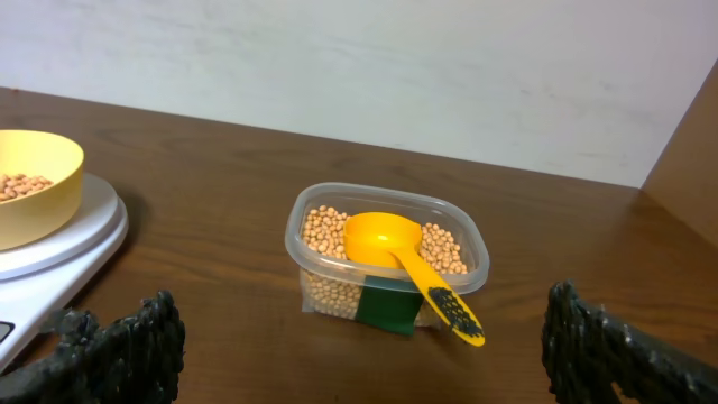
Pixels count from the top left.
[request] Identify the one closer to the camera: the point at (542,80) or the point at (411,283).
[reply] The point at (411,283)
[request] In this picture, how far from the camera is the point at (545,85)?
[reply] Roughly 58.4 cm
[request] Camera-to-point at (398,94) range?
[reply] Roughly 58.6 cm
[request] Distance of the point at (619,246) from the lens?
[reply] Roughly 48.7 cm
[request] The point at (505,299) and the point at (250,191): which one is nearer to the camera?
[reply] The point at (505,299)
